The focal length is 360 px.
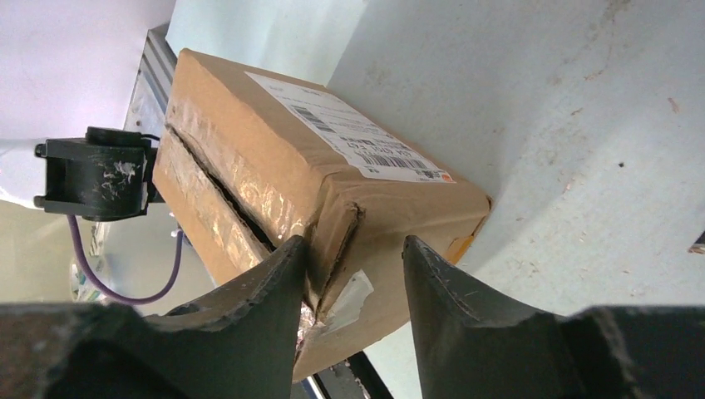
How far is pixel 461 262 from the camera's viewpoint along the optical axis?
226mm

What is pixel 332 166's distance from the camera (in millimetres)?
144

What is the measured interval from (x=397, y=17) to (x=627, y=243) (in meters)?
0.20

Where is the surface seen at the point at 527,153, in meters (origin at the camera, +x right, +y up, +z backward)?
(0.096, 0.026, -0.199)

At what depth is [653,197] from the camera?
0.534 ft

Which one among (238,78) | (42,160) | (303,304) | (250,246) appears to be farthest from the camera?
(42,160)

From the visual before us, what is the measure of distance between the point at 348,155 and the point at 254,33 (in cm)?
28.3

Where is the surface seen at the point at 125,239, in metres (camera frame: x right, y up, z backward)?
(-0.430, -0.075, -0.664)

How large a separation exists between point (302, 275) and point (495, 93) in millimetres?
157

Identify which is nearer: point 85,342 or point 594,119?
point 85,342

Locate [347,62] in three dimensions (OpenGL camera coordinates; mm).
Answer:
(-7, 111, -288)

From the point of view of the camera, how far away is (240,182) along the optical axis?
0.576 feet

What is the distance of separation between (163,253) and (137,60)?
0.33 metres

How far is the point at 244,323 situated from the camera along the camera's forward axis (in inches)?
2.77

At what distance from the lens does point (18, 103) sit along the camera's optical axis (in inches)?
21.47

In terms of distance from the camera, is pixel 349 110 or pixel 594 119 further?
pixel 349 110

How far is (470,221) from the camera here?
193 millimetres

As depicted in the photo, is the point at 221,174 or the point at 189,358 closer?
the point at 189,358

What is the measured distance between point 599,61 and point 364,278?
0.16m

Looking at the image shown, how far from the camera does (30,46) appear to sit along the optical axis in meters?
0.51

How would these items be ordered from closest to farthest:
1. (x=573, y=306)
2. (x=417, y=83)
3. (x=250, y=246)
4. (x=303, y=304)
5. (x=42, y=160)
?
(x=303, y=304) → (x=250, y=246) → (x=573, y=306) → (x=417, y=83) → (x=42, y=160)

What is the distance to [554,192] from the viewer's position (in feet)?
0.62

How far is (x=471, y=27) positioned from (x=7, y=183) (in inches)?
15.53
